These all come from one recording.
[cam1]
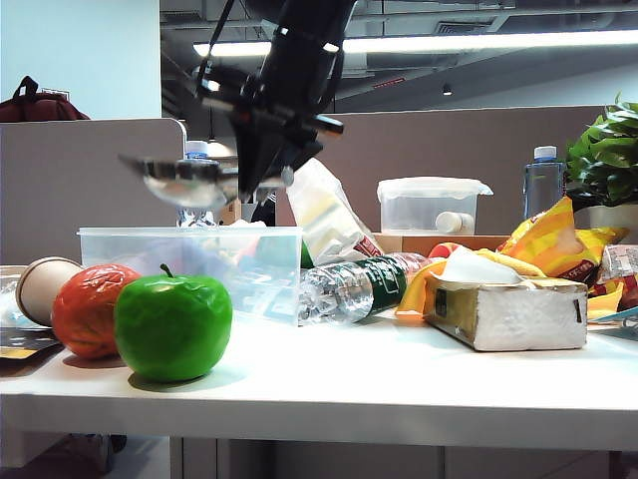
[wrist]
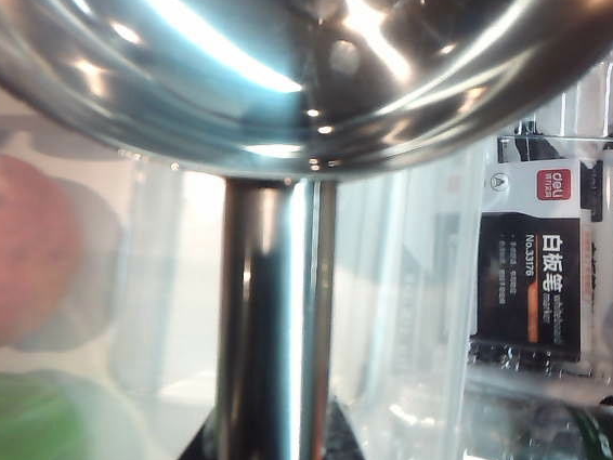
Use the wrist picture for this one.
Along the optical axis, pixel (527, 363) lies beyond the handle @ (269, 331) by 12.7 cm.
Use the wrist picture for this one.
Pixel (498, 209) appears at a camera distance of 21.0 cm.
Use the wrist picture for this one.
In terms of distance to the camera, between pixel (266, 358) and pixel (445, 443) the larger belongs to pixel (445, 443).
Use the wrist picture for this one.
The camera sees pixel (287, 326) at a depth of 7.1 cm.
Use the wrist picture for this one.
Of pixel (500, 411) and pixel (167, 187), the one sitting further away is pixel (167, 187).
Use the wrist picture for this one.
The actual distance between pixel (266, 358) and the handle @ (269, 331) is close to 0.4 cm.
